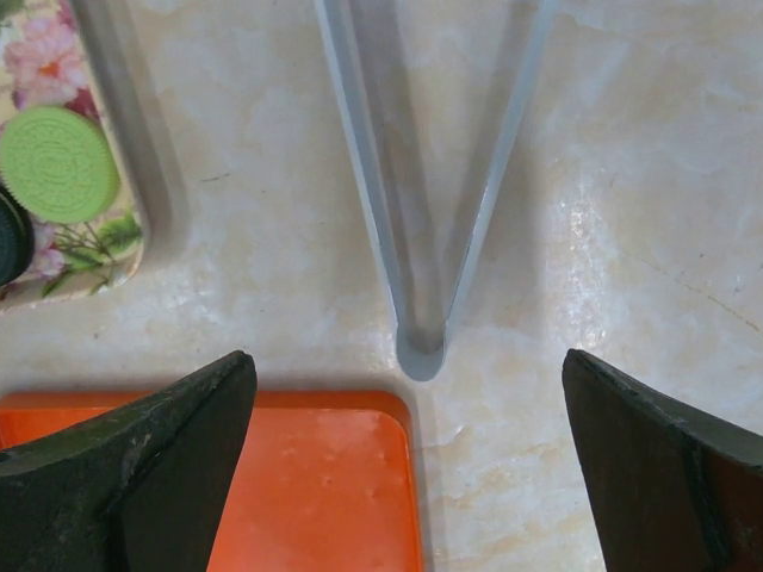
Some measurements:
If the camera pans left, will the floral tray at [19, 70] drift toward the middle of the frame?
yes

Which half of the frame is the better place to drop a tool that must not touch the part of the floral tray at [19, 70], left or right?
right

